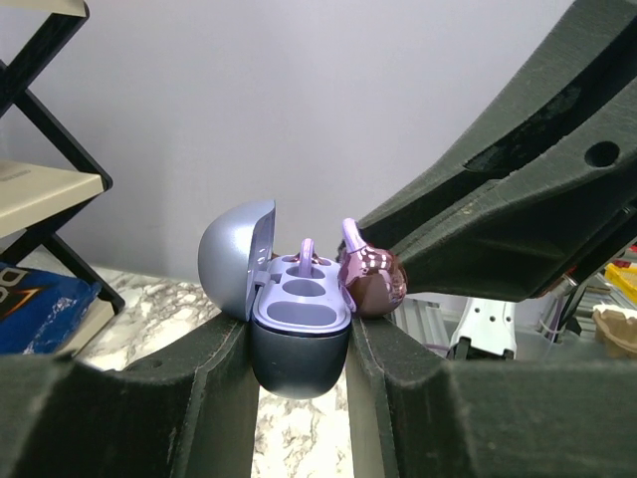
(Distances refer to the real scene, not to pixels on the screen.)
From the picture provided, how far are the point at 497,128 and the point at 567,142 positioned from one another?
0.022m

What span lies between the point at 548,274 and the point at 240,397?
12.2cm

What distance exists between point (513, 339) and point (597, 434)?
0.448 m

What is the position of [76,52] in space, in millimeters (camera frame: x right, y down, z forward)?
(-385, -300, 605)

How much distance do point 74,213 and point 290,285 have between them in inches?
21.49

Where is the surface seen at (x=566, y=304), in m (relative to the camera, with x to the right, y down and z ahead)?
(0.441, 0.109, 0.694)

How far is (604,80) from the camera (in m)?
0.131

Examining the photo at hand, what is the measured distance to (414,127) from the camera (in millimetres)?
627

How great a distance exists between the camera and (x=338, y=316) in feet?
0.342

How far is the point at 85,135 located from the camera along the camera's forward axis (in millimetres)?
665

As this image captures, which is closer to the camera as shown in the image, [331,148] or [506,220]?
[506,220]

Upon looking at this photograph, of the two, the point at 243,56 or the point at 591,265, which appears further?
the point at 243,56

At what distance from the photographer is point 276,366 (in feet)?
0.326

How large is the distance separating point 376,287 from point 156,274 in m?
0.758

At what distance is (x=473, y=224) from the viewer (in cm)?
11.8

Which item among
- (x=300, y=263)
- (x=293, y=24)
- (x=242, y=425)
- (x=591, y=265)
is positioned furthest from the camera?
(x=293, y=24)

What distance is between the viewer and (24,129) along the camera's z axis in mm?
667

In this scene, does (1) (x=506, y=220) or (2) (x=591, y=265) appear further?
(2) (x=591, y=265)

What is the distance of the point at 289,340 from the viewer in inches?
3.75

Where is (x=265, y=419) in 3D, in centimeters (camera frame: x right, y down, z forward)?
(-7.0, 21.9, 48.3)

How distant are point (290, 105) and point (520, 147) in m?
0.536

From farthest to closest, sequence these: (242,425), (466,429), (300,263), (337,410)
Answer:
(337,410)
(300,263)
(242,425)
(466,429)

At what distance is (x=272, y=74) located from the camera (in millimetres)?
603
